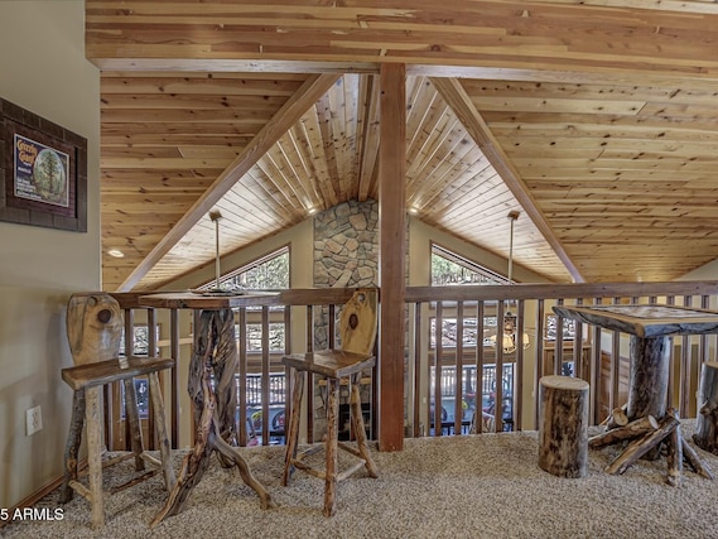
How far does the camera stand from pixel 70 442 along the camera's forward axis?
173 cm

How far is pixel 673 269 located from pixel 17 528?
700 centimetres

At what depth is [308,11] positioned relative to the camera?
208 centimetres

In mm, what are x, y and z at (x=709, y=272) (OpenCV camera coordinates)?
(4922, 37, 5203)

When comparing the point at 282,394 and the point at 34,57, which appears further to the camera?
the point at 282,394

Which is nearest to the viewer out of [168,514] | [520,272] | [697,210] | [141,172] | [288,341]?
[168,514]

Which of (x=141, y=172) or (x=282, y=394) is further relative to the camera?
(x=282, y=394)

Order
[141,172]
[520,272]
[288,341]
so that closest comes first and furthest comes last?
[288,341] → [141,172] → [520,272]

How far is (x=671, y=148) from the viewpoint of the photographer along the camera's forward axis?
3058 mm

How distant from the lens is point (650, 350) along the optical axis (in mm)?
1950

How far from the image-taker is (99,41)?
2.08 m

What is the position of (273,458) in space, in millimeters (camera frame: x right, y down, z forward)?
(-454, 1009, 2083)

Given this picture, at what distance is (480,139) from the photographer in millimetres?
2993

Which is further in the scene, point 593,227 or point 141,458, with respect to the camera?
point 593,227

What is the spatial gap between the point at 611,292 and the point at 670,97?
151 centimetres

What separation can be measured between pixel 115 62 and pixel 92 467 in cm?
196

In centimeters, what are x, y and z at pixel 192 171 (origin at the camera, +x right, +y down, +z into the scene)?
(-128, -76, 305)

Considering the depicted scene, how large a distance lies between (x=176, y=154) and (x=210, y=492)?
2272 millimetres

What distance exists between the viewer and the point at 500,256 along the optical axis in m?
6.73

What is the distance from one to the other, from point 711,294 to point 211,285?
593 centimetres

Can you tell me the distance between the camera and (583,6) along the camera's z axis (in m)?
2.14

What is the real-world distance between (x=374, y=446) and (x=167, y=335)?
5.12 metres

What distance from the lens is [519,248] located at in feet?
18.2
